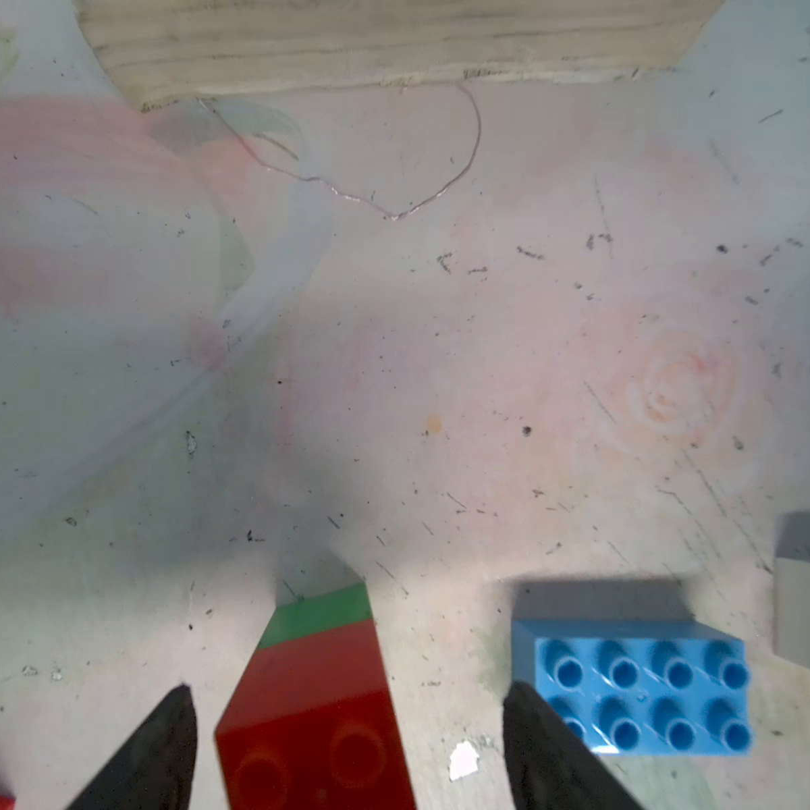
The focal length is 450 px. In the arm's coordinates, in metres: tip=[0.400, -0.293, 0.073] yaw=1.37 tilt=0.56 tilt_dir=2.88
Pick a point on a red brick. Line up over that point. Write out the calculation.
Red brick: pixel (312, 744)
Where the gripper would land: (349, 691)
Error right in the picture ~ -0.006 m
Error up in the picture ~ 0.000 m
Picture right, in the arm's axes = (cos(yaw), sin(yaw)) = (cos(1.37), sin(1.37)) = (0.199, 0.980)
Picture up, in the arm's axes = (-sin(yaw), cos(yaw)) = (-0.980, 0.199)
Move = error right * picture right + error up * picture up = -0.006 * (0.199, 0.980) + 0.000 * (-0.980, 0.199) = (-0.001, -0.006) m
Target = tip + move = (0.400, -0.293) + (-0.001, -0.006) = (0.399, -0.299) m
Length of the move = sqrt((-0.001)**2 + (-0.006)**2) = 0.006 m
Lined up to begin with (within 0.02 m)? 0.006 < 0.02, so yes
